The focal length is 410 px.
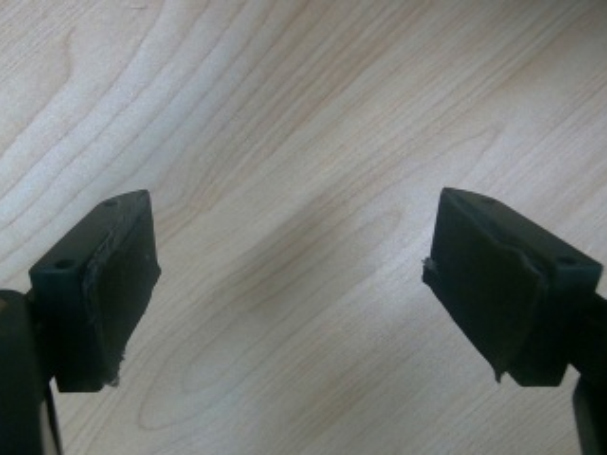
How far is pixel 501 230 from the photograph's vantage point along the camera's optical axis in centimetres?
8.6

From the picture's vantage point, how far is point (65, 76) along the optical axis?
0.483 ft

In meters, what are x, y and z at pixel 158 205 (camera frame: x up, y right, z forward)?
(0.008, -0.055, 0.150)

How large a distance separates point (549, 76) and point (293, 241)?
115 mm

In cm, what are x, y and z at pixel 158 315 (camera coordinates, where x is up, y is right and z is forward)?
(-3.3, -5.5, 15.1)

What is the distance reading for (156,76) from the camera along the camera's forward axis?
0.492 ft

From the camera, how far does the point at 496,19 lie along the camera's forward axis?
161mm

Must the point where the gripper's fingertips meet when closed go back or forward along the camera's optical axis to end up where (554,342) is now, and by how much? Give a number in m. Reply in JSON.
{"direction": "back", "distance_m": 0.030}

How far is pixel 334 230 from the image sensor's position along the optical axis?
156mm

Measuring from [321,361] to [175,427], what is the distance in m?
0.06

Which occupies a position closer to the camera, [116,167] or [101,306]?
[101,306]

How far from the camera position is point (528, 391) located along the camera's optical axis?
0.16m

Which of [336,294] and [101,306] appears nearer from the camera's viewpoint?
[101,306]

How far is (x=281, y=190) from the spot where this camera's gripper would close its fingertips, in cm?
4.8

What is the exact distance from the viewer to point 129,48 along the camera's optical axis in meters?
0.15

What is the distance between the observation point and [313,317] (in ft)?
0.51

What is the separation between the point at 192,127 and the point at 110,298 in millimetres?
90

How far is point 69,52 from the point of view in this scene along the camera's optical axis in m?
0.15

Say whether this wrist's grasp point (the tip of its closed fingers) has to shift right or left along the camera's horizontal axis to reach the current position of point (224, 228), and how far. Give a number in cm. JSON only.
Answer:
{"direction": "left", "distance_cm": 2.5}

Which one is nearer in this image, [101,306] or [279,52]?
[101,306]

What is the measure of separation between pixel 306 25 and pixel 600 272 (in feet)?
0.41

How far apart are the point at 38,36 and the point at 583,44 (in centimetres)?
20.5

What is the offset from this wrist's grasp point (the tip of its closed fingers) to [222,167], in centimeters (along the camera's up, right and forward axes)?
(1.8, -2.6, 4.5)

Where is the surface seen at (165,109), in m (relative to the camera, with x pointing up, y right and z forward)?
(0.045, -0.052, 0.150)

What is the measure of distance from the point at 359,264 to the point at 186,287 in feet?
0.21
